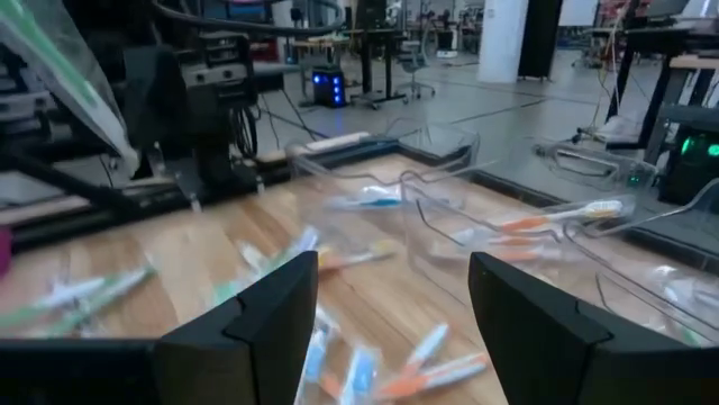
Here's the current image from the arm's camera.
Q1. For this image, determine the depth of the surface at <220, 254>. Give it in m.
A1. 0.458

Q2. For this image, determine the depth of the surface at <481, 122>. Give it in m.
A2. 4.270

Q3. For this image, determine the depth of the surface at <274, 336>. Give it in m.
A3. 0.070

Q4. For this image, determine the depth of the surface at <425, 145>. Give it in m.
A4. 0.764

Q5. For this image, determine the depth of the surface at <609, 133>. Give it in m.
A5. 3.253

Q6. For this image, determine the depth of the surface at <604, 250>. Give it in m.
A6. 0.443

